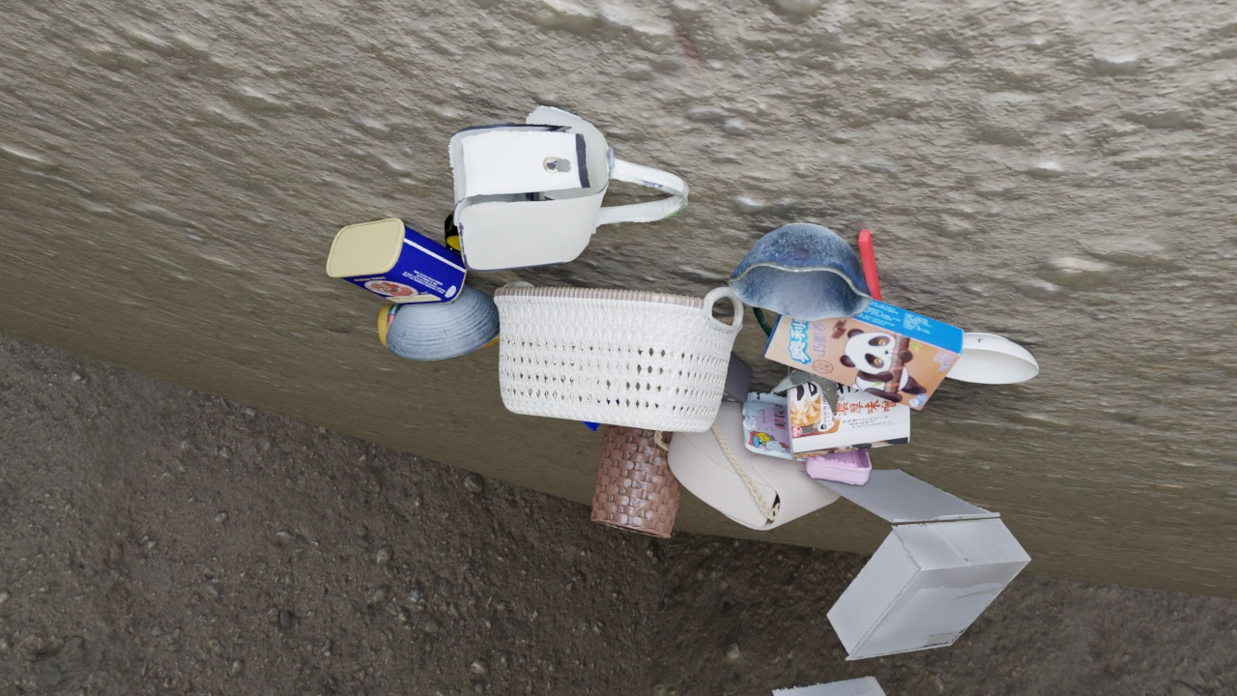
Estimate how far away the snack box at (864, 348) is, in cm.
78.8
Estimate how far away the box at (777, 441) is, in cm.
110.5
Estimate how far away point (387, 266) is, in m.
0.88
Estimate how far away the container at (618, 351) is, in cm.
89.8
